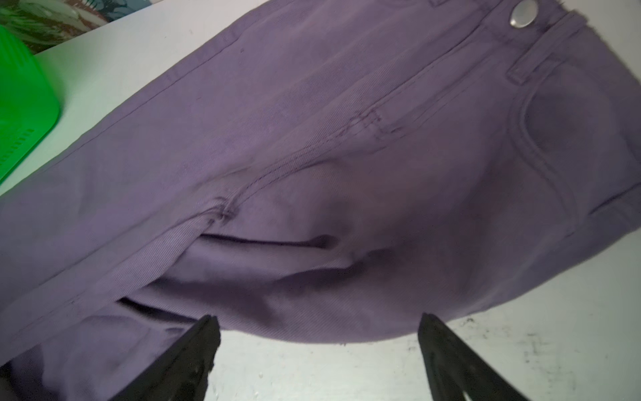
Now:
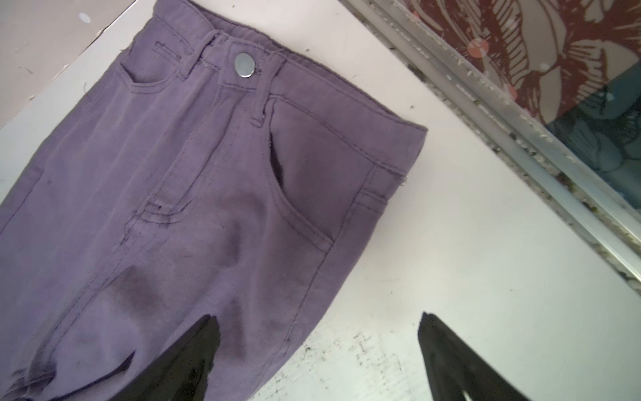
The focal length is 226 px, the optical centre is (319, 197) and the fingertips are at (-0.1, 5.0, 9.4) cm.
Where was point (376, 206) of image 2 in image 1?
[636, 219]
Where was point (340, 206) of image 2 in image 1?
[591, 200]
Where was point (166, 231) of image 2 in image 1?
[375, 144]
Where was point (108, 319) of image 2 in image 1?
[308, 195]
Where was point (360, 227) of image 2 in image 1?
[605, 232]
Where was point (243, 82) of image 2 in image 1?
[508, 31]
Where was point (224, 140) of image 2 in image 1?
[459, 83]
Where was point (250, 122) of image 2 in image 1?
[507, 76]
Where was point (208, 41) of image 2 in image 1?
out of view
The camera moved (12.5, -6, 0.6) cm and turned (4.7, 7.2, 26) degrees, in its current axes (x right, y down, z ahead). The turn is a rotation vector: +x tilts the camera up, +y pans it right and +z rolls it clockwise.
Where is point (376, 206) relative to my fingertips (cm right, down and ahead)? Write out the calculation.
Same point in image 1: (636, 219)
Lens distortion: small
With the camera's turn undone = (636, 219) rotated by (-4.7, -7.2, -26) degrees = (547, 118)
Shift in x = 547 - 376 = 171 px
Pixels from centre = 547 - 319 = 228 px
Depth = (focal length * move right - pixels from centre * move ahead) / shift = (226 * 12.5 - 228 * 0.6) / 171 = (2825 - 136.8) / 171 = 2688.2 / 171 = 15.7 cm
Right of the camera = (x - centre x) * depth / focal length = (376 - 319) * 15.7 / 226 = 4.0 cm
Down from the camera = (y - centre y) * depth / focal length = (206 - 197) * 15.7 / 226 = 0.6 cm
Offset = (right, down, depth) - fingertips = (4.0, 0.6, 15.7) - (-0.1, 5.0, 9.4) = (4.1, -4.4, 6.3) cm
Would closing now pinch that exact spot? no
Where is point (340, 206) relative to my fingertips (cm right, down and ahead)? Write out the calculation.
Same point in image 1: (591, 200)
Lens distortion: small
With the camera's turn undone = (591, 200) rotated by (-4.7, -7.2, -26) degrees = (510, 119)
Shift in x = 510 - 340 = 170 px
Pixels from centre = 510 - 319 = 191 px
Depth = (focal length * move right - pixels from centre * move ahead) / shift = (226 * 12.5 - 191 * 0.6) / 170 = (2825 - 114.6) / 170 = 2710.4 / 170 = 15.9 cm
Right of the camera = (x - centre x) * depth / focal length = (340 - 319) * 15.9 / 226 = 1.5 cm
Down from the camera = (y - centre y) * depth / focal length = (206 - 197) * 15.9 / 226 = 0.6 cm
Offset = (right, down, depth) - fingertips = (1.5, 0.6, 15.9) - (-0.1, 5.0, 9.4) = (1.6, -4.4, 6.5) cm
Would closing now pinch that exact spot? no
